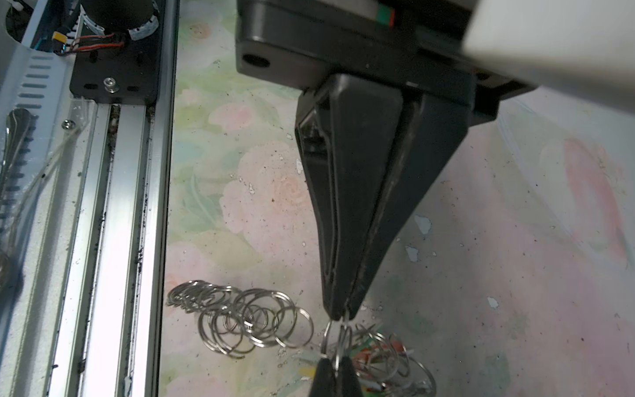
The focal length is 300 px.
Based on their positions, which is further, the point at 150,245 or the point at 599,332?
the point at 599,332

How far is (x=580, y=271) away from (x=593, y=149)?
0.199 metres

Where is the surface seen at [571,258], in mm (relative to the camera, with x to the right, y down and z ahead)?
(299, 66, 335)

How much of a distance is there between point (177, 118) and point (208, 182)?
74mm

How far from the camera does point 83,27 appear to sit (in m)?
0.308

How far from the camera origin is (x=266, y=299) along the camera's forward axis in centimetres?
25.4

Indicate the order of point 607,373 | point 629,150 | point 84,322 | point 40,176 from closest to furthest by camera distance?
point 84,322 < point 40,176 < point 607,373 < point 629,150

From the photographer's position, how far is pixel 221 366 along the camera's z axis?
0.230m

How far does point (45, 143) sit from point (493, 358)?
1.452 ft

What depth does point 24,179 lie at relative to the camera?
254mm

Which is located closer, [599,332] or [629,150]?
[599,332]

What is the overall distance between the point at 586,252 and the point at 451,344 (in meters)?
0.224

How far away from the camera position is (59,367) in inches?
8.40

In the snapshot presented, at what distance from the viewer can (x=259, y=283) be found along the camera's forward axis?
10.16 inches

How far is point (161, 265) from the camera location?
260mm

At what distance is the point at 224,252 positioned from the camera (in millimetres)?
263

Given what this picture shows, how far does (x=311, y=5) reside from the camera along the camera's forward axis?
0.240 feet

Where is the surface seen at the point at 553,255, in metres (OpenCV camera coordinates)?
(0.275, 0.061, 0.331)

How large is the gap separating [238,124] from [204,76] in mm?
68

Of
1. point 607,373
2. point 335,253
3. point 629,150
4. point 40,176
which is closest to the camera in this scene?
point 335,253

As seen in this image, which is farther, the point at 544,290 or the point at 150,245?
the point at 544,290

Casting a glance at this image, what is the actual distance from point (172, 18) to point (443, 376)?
0.450 m

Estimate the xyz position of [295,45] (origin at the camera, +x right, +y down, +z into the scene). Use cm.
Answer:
(-0.5, -3.4, 7.3)
